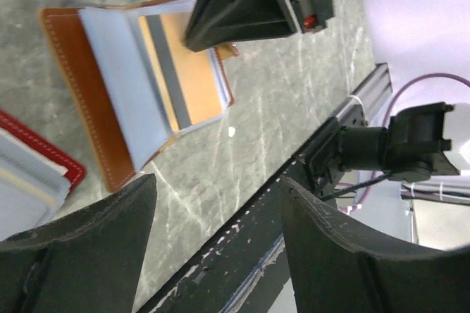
> The gripper stays where it is. In which sideways direction in the picture should the brown card holder at (60, 18) be moved to line up with it?
right
> Would the fingertips stop short of being level with the brown card holder at (60, 18) if the gripper moved 10 cm the way it points?
nope
